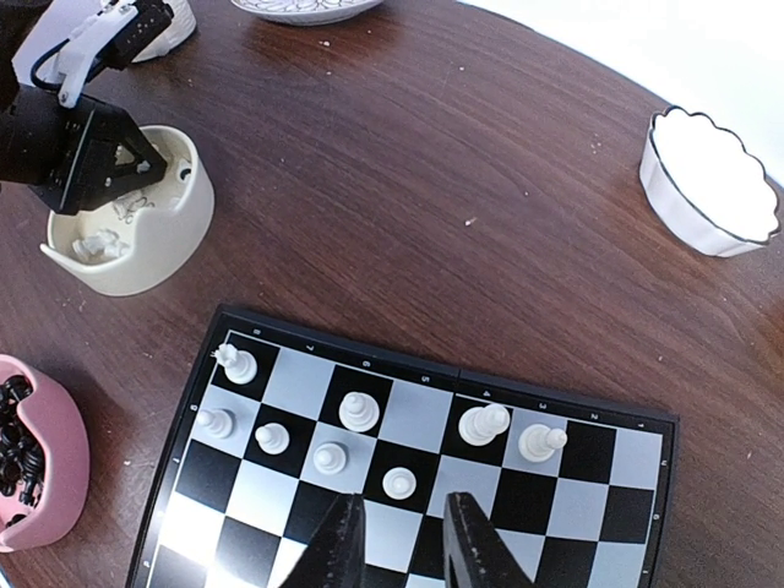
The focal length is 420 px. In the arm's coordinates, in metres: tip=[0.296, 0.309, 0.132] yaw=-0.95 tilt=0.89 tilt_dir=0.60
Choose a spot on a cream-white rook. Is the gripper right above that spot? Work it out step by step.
Cream-white rook: at (358, 413)
Where the gripper would land: (401, 500)
Offset right in the image ~ -0.020 m
Offset up in the image ~ 0.043 m
Image right, in the arm's axes = (cos(yaw), sin(yaw)) = (cos(-0.95), sin(-0.95)) = (0.582, -0.813)
Image up, in the arm's axes = (-sin(yaw), cos(yaw)) = (0.813, 0.582)
Move = offset right * image right + offset up * image up = -0.020 * (0.582, -0.813) + 0.043 * (0.813, 0.582) = (0.023, 0.041) m
Target = tip + move = (0.296, 0.309) + (0.023, 0.041) = (0.319, 0.350) m
Distance to move = sqrt(0.023**2 + 0.041**2) = 0.047 m
Lined up (within 0.02 m)? 0.047 >= 0.02, so no
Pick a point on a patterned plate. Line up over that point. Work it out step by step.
Patterned plate: at (314, 15)
Where the gripper would land: (401, 500)
Offset right in the image ~ -0.081 m
Offset up in the image ~ 0.412 m
Image right, in the arm's axes = (cos(yaw), sin(yaw)) = (cos(-0.95), sin(-0.95)) = (0.582, -0.813)
Image up, in the arm's axes = (-sin(yaw), cos(yaw)) = (0.813, 0.582)
Move = offset right * image right + offset up * image up = -0.081 * (0.582, -0.813) + 0.412 * (0.813, 0.582) = (0.288, 0.306) m
Target = tip + move = (0.296, 0.309) + (0.288, 0.306) = (0.584, 0.615) m
Distance to move = sqrt(0.288**2 + 0.306**2) = 0.420 m
Lined up before moving (within 0.02 m)? 0.420 >= 0.02, so no
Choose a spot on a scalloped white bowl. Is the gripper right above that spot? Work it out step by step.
Scalloped white bowl: at (708, 190)
Where the gripper would land: (401, 500)
Offset right in the image ~ 0.276 m
Offset up in the image ~ 0.214 m
Image right, in the arm's axes = (cos(yaw), sin(yaw)) = (cos(-0.95), sin(-0.95)) = (0.582, -0.813)
Image up, in the arm's axes = (-sin(yaw), cos(yaw)) = (0.813, 0.582)
Move = offset right * image right + offset up * image up = 0.276 * (0.582, -0.813) + 0.214 * (0.813, 0.582) = (0.335, -0.100) m
Target = tip + move = (0.296, 0.309) + (0.335, -0.100) = (0.631, 0.209) m
Distance to move = sqrt(0.335**2 + (-0.100)**2) = 0.350 m
Lined up (within 0.02 m)? 0.350 >= 0.02, so no
